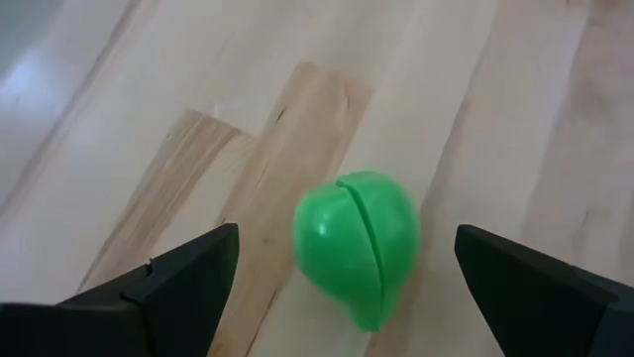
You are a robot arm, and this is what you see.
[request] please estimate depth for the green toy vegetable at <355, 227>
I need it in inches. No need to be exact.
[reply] About 4 in
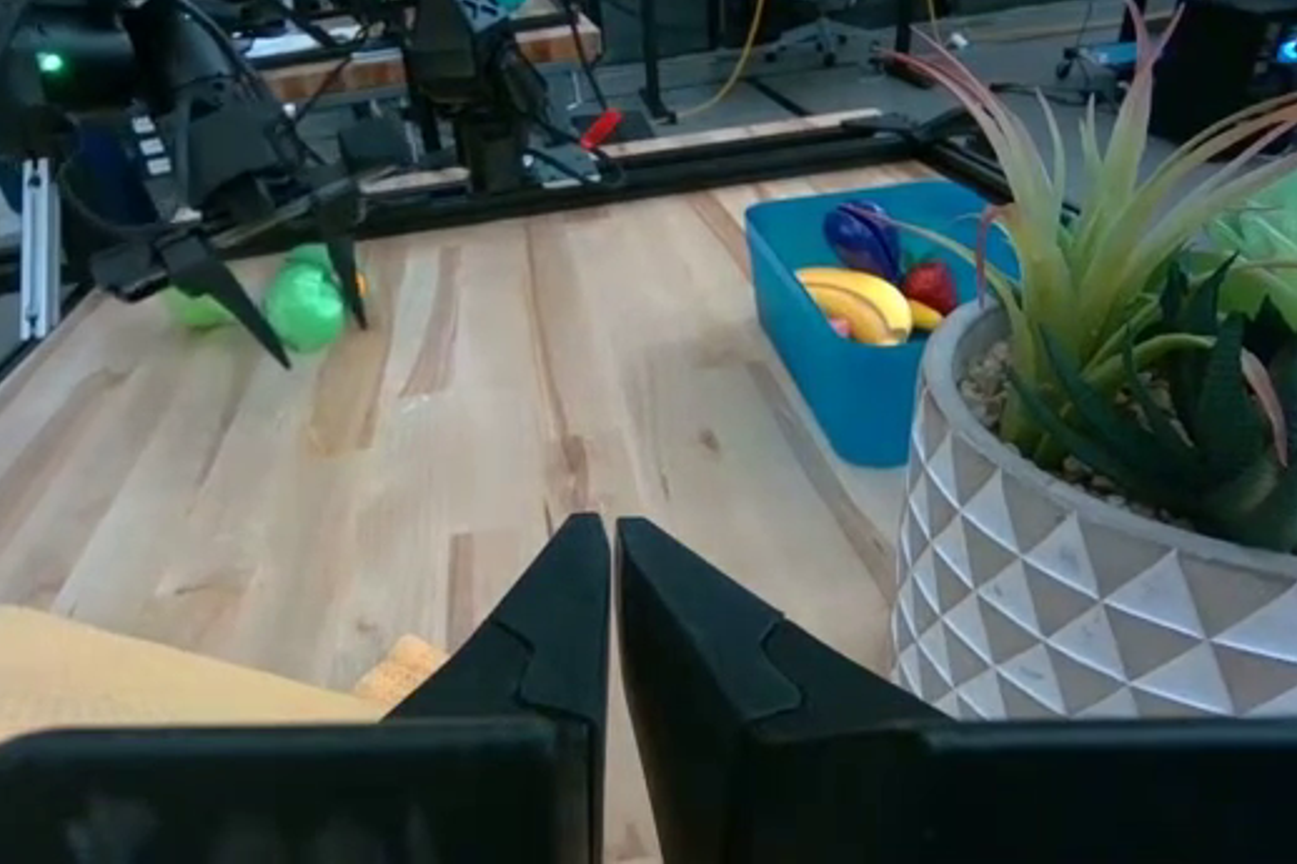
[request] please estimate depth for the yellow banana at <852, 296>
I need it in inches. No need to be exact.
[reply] About 18 in
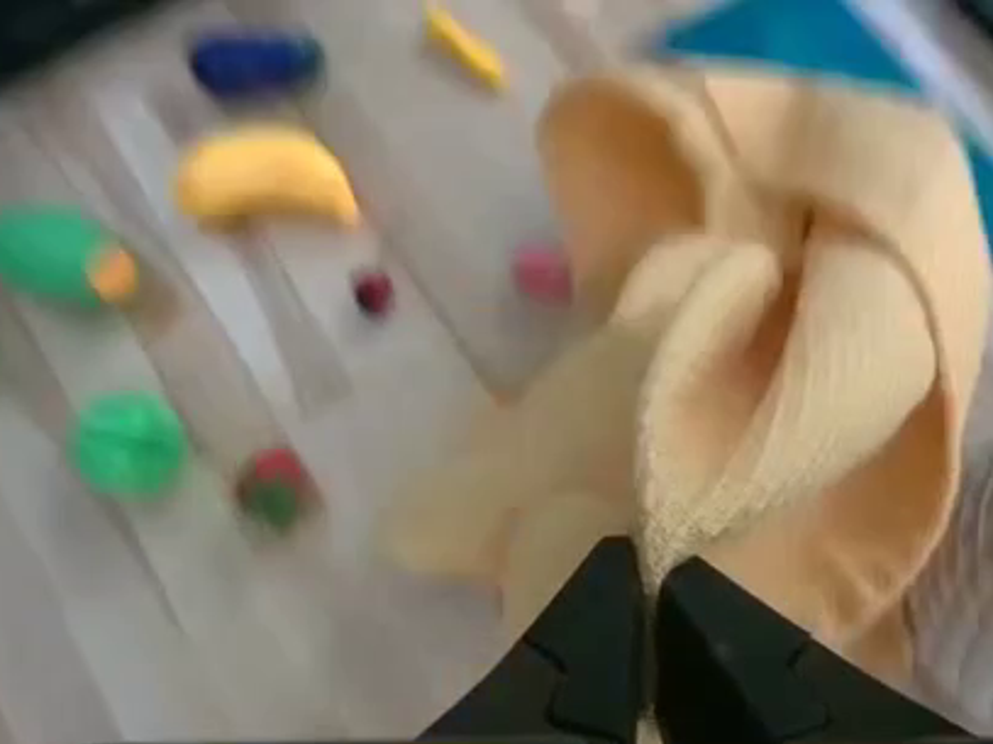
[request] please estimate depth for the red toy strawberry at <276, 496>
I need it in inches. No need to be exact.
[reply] About 15 in
